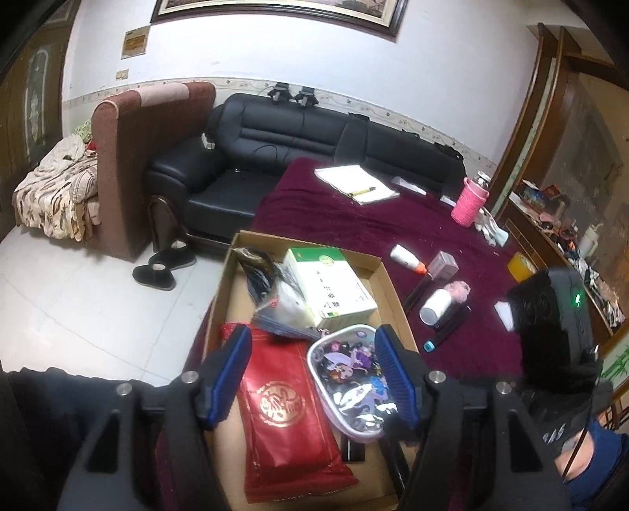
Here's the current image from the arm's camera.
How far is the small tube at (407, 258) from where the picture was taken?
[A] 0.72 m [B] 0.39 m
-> [B]
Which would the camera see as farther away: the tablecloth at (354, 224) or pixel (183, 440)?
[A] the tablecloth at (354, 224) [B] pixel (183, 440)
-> [A]
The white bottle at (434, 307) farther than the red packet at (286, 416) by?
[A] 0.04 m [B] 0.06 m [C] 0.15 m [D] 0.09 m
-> [C]
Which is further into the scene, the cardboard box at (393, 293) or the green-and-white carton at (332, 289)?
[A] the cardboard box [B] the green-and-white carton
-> [A]
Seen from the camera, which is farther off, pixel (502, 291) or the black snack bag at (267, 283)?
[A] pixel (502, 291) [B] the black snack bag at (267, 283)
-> [A]
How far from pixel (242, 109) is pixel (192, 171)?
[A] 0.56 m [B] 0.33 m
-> [A]
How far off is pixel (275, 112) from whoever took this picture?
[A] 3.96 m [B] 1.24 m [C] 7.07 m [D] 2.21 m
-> [B]
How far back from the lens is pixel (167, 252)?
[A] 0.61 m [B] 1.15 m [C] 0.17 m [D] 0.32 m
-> [B]
